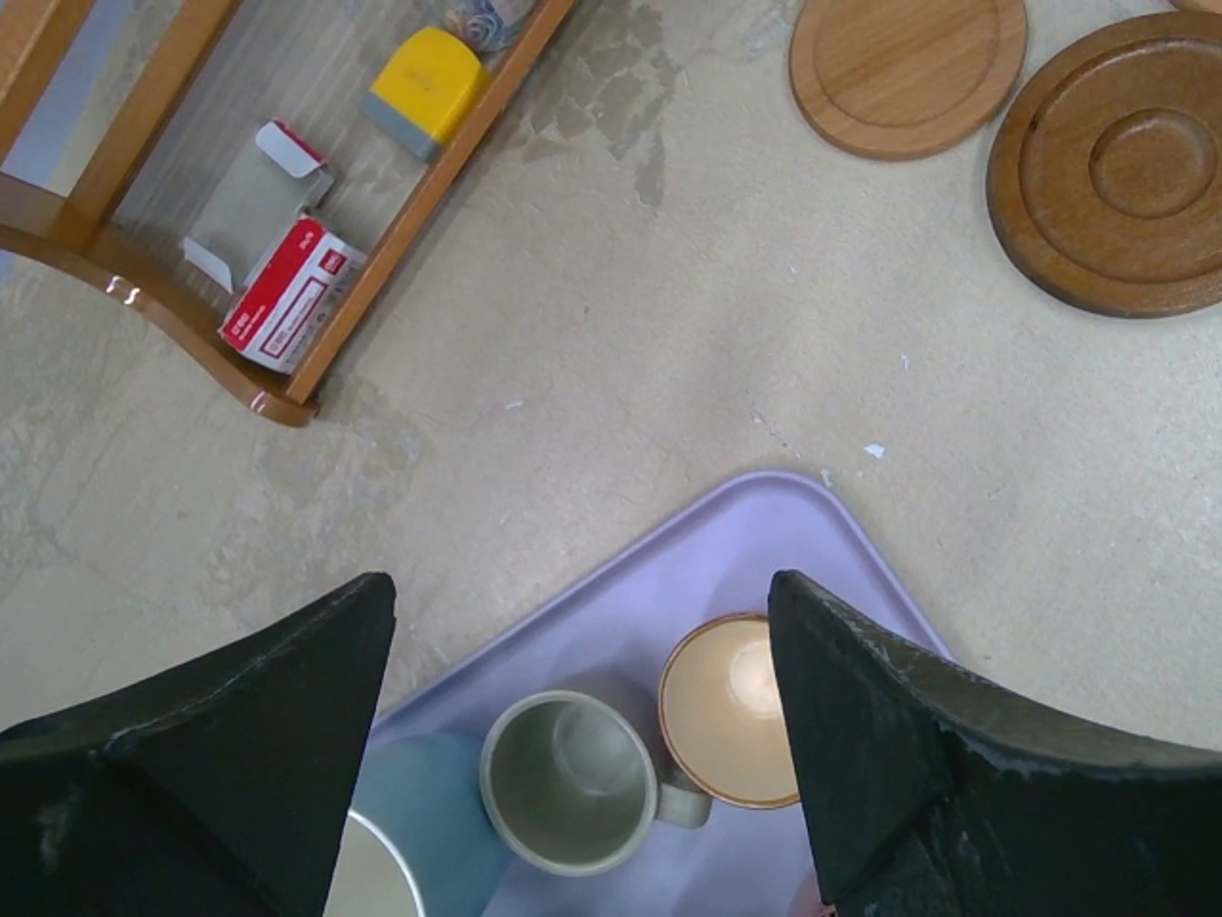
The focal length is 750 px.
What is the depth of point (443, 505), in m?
0.346
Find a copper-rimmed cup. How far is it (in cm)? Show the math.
Location: (718, 698)
Endpoints: (705, 624), (738, 804)
Size in the image = sqrt((738 - 705)**2 + (804 - 624)**2) = 183 px
True size ~ 6.1 cm
Depth = focal length * true size / size in the image = 750 * 6.1 / 183 = 25.0 cm
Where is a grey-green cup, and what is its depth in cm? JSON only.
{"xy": [579, 774], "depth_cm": 31.2}
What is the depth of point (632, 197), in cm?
32.8
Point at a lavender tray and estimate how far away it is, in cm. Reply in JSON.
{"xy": [707, 564], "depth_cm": 30.8}
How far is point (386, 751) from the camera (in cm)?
28.4
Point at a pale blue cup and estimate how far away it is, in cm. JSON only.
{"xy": [417, 801], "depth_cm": 25.2}
